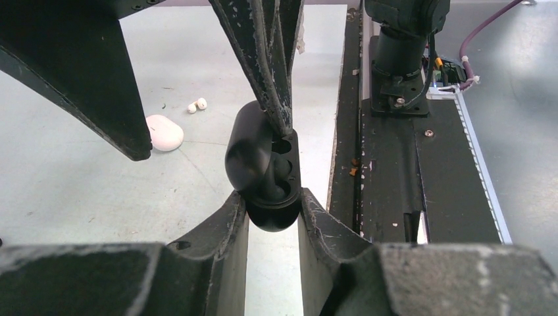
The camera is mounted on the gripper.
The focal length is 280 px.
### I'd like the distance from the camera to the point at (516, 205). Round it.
Around 27 cm.

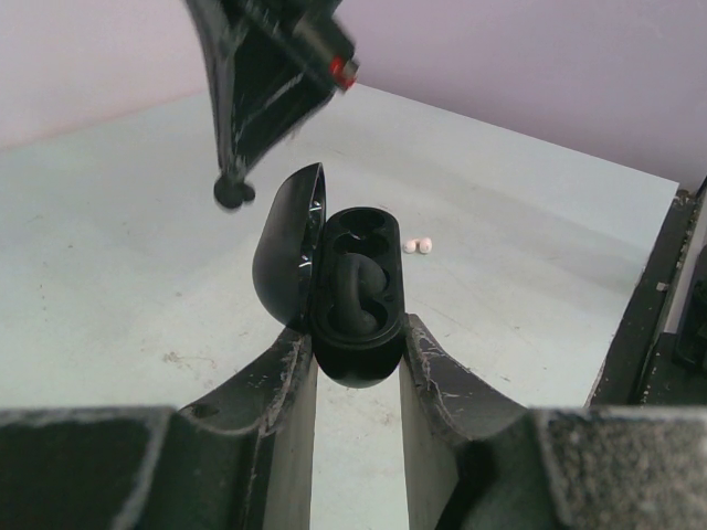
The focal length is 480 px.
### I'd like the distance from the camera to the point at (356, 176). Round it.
Around 60 cm.

